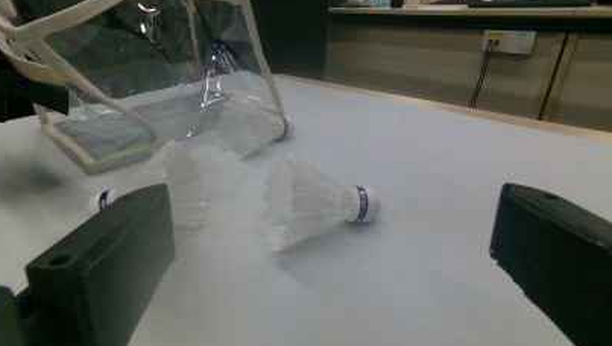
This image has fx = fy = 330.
1. Is it the shuttlecock at x=315, y=199 or pixel x=398, y=78 that's closer to the camera?
the shuttlecock at x=315, y=199
2. nearer the camera? pixel x=470, y=193 or pixel x=412, y=81
pixel x=470, y=193
3. For my depth test, please say which of pixel x=296, y=284 and pixel x=544, y=172 is the farther object.
pixel x=544, y=172
4. Please tell me the depth of pixel x=122, y=339 as seen from the camera.
6.5 centimeters
5. is pixel x=579, y=35 further away than 90 centimeters from cam
Write 1 for yes and 0 for no.
1
6. Estimate, in the real 3D scene, the distance from pixel x=544, y=172 to the shuttlecock at x=315, y=199.
23.5 centimeters
